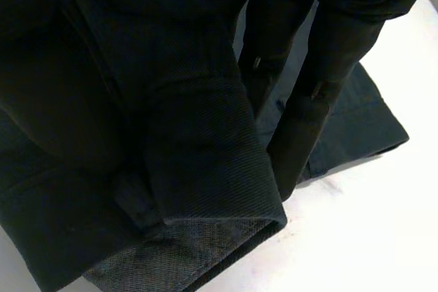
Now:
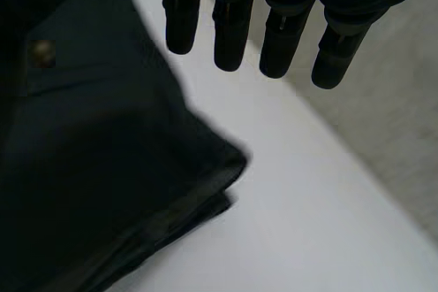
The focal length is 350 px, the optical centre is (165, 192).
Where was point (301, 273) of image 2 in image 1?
out of view
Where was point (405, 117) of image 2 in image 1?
out of view
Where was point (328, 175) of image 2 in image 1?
out of view
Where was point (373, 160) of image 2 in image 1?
out of view
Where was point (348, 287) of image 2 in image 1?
out of view
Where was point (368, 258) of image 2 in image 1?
out of view
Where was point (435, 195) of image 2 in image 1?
out of view
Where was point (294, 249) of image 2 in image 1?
out of view
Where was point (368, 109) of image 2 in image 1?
out of view
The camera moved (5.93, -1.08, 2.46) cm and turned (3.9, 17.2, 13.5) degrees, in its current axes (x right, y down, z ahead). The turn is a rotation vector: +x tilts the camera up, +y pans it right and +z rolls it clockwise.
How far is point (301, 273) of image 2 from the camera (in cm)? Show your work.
In image 1: out of view, so can't triangulate
Depth by eye ≈ 31.5 cm
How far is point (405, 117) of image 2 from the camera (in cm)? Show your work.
In image 1: out of view, so can't triangulate
Depth by eye ≈ 55.7 cm
